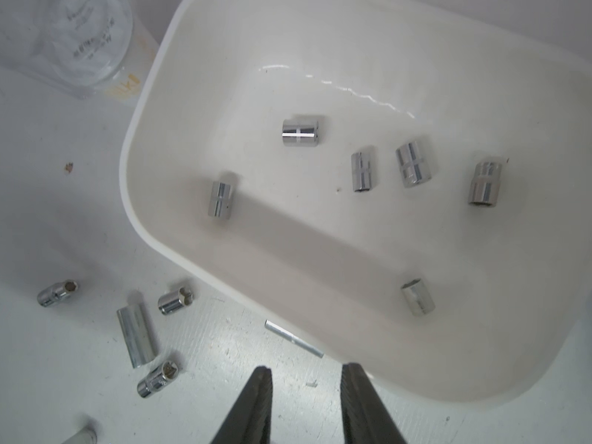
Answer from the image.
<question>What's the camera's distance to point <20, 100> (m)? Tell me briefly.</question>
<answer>Point <20, 100> sits about 0.234 meters away.</answer>
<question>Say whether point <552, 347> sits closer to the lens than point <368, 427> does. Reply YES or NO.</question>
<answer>NO</answer>
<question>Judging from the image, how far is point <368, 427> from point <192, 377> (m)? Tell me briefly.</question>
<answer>About 0.178 meters apart.</answer>
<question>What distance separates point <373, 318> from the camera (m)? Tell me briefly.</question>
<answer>Estimated at 0.181 meters.</answer>
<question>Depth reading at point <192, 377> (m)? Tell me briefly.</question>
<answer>Depth: 0.192 meters.</answer>
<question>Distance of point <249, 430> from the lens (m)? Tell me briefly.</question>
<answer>Depth: 0.063 meters.</answer>
